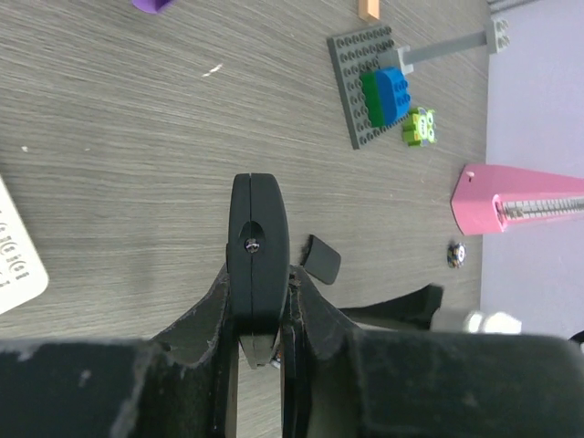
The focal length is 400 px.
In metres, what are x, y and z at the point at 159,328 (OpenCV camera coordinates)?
(-0.102, 0.084, 0.297)

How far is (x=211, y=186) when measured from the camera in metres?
0.329

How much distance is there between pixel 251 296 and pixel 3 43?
0.237 m

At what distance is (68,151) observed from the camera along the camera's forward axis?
24.7 cm

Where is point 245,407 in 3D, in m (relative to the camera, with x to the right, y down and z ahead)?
(-0.043, 0.175, 0.361)

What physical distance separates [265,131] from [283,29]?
0.106 m

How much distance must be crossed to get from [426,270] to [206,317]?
59.1 centimetres

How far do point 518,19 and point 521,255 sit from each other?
1.579 ft

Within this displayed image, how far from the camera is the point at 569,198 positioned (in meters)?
0.608

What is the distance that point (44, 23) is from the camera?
0.235 meters

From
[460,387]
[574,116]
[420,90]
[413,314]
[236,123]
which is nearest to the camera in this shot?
[460,387]

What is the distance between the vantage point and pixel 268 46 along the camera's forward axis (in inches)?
14.70

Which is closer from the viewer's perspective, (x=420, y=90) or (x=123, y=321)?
(x=123, y=321)

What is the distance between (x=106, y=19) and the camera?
262mm

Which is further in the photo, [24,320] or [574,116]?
[574,116]

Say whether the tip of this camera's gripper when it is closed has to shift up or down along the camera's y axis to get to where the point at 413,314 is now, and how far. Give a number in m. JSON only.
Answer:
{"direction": "down", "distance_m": 0.052}

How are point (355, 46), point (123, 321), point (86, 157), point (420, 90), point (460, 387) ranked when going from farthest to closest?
point (420, 90) > point (355, 46) > point (123, 321) > point (86, 157) > point (460, 387)

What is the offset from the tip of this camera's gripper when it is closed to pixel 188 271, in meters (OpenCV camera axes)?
(-0.074, 0.024, 0.165)

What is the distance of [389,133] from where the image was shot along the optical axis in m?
0.536

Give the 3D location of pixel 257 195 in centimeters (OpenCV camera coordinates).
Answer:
(-0.8, -0.5, 9.3)

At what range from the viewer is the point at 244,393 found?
0.360 meters

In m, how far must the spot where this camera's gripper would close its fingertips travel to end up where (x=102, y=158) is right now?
0.176

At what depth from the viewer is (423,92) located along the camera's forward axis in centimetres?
61.0

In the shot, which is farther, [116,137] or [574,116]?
[574,116]

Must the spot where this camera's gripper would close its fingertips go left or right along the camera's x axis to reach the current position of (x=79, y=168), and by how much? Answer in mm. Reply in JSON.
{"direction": "left", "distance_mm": 130}

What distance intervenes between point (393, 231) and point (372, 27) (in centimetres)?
26.4

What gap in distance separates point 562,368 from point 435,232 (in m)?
0.652
